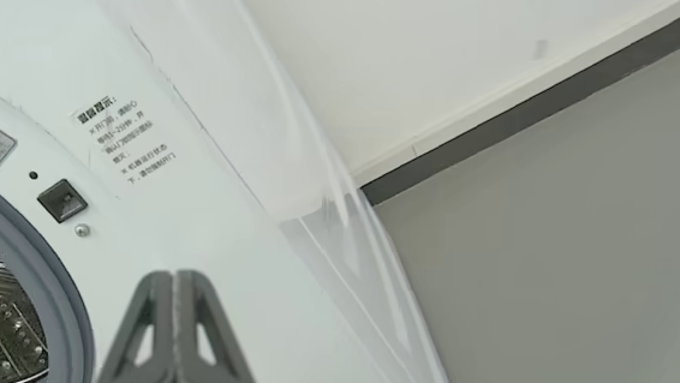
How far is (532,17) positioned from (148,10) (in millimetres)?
731

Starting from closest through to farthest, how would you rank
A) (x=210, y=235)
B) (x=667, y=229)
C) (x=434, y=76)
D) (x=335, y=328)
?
(x=210, y=235)
(x=335, y=328)
(x=667, y=229)
(x=434, y=76)

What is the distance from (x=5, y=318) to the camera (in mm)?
673

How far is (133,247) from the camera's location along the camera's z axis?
0.342 meters

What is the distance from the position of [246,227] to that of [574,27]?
0.755m

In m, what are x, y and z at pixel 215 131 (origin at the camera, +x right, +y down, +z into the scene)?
(-0.064, -0.032, 0.308)

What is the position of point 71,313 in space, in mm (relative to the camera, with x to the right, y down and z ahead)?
(-174, 80, 359)

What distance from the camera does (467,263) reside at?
85.1cm

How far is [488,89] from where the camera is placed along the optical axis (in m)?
0.981

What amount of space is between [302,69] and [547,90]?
352 millimetres

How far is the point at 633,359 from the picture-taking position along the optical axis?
64.8 centimetres

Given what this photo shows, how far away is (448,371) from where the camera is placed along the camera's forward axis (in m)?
0.727

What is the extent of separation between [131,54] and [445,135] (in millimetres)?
768

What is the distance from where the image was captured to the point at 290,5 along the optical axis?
2.903 feet

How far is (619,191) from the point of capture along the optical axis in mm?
831

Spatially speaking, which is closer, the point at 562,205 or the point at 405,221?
the point at 562,205

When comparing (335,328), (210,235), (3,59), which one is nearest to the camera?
(3,59)

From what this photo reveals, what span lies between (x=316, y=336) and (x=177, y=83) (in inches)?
7.11

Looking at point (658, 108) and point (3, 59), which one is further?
point (658, 108)

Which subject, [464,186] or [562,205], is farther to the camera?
[464,186]

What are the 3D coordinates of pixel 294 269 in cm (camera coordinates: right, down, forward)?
(-2.6, 4.5, 34.7)

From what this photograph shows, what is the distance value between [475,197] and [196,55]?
66.1 cm

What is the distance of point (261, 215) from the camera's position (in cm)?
32.6
